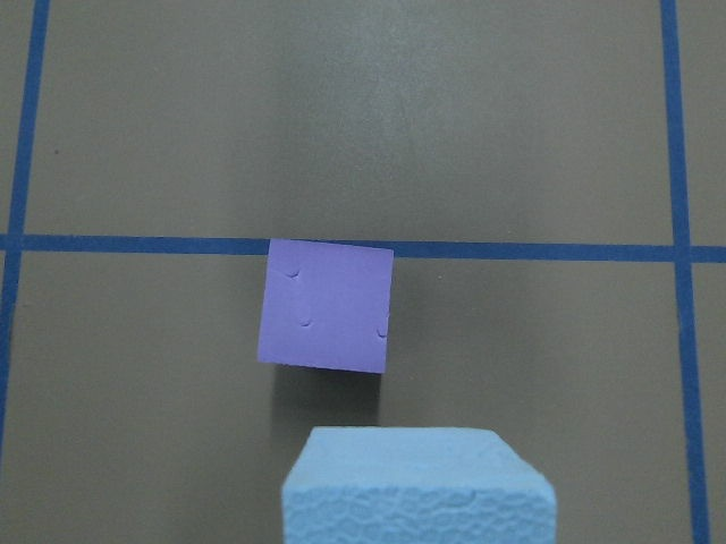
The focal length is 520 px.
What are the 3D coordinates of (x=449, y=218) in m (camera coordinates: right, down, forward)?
(0.052, -0.031, 0.315)

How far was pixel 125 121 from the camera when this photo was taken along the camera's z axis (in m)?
0.326

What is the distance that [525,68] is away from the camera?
327 millimetres

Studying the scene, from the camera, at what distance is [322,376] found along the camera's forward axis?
0.305m

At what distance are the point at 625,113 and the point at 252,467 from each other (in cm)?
30.8

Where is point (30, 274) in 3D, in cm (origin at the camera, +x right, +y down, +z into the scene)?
(-20.1, 0.3, 31.5)

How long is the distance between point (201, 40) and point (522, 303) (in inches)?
10.16

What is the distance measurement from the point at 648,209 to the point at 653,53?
10.0 cm

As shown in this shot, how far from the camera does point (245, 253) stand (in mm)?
315

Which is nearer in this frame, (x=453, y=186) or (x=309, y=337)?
(x=309, y=337)

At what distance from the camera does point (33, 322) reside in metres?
0.312

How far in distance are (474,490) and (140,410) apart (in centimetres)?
25.7

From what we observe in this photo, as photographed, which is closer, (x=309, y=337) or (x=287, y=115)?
(x=309, y=337)

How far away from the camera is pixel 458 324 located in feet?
1.009

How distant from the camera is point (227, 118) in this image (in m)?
0.325

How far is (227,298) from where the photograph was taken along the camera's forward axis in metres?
0.311

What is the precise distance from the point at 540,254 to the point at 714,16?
7.56 inches

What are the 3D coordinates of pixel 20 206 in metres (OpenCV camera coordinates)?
(-0.210, -0.039, 0.321)

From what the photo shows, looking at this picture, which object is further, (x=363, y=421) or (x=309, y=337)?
(x=363, y=421)

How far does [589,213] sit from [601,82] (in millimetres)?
85

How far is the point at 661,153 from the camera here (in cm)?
31.9
